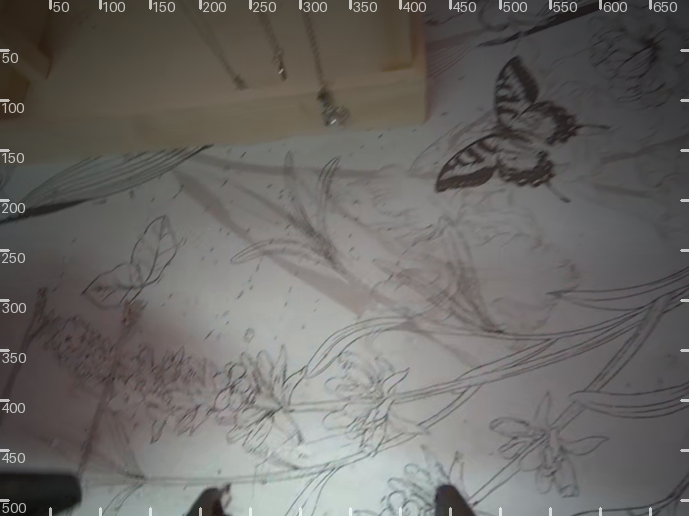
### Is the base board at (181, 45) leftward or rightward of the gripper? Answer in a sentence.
The side of the gripper that the base board at (181, 45) is on is the left.

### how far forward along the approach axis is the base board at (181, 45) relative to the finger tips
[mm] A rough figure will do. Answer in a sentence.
Looking down the gripper's axis, the fingertips are behind the base board at (181, 45) by 295 mm.

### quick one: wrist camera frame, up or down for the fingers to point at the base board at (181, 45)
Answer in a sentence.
To face the base board at (181, 45) head-on, the arm should shift in its camera frame up.

